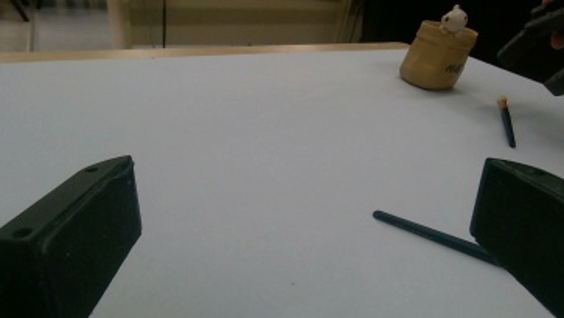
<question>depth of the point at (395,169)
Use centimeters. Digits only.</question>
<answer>28.1</answer>
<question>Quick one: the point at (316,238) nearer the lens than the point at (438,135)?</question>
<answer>Yes.</answer>
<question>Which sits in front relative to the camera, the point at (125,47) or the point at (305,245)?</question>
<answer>point at (305,245)</answer>
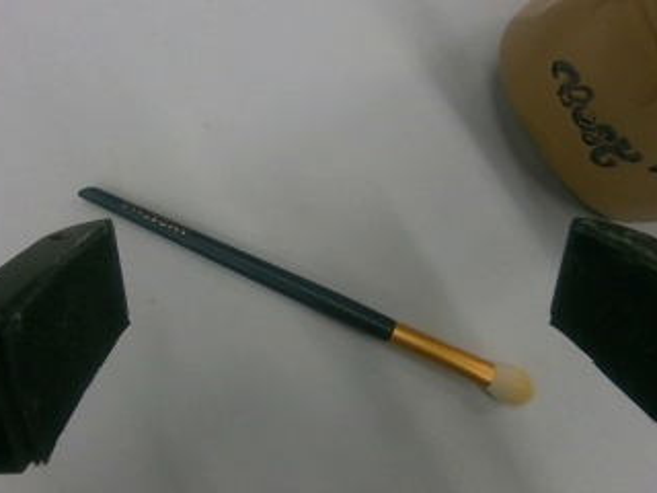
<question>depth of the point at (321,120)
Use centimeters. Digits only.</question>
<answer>15.2</answer>
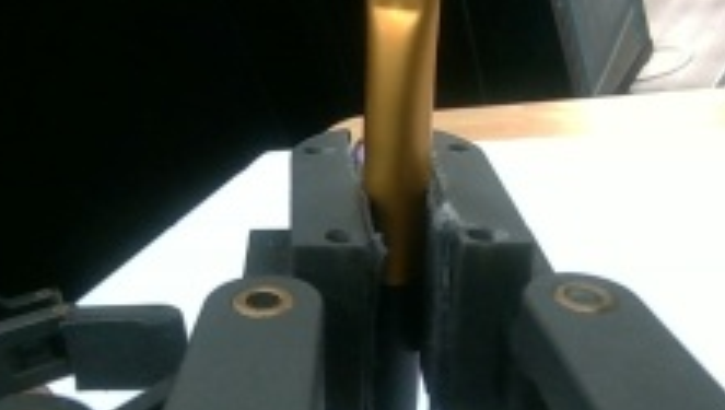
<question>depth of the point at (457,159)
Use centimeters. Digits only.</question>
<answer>10.4</answer>
